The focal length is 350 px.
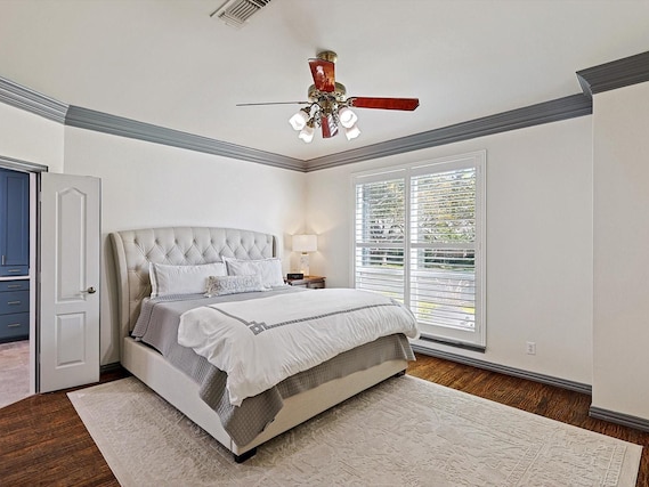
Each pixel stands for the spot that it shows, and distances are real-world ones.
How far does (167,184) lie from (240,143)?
1163mm

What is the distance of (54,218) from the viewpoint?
3.29m

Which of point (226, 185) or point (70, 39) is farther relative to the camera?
point (226, 185)

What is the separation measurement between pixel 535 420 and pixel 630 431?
64 cm

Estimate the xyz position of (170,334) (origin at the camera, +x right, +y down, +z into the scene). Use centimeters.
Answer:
(-134, 79, 302)

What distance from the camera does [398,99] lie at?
2.56m

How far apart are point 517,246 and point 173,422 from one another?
146 inches

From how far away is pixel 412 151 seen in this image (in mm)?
4689

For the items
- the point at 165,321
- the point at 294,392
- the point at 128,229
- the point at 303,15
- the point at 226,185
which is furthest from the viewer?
the point at 226,185

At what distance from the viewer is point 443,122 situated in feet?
13.7

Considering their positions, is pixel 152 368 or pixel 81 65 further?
pixel 152 368

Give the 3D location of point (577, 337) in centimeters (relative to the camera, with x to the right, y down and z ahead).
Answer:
(242, 90, 353)

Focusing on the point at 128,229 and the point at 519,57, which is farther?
the point at 128,229

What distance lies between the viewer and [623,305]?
9.57 ft

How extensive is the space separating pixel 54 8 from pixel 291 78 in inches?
63.8

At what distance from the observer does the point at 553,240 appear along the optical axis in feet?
12.0

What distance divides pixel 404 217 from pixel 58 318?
4043 millimetres

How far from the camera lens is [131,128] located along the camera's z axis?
3.97 meters

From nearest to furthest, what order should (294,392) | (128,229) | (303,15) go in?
(303,15)
(294,392)
(128,229)

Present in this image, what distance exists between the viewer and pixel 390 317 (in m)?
3.48

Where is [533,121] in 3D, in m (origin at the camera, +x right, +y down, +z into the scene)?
(2.13, -1.25, 3.75)

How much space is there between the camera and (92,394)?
10.7ft

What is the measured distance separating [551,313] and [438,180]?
188cm
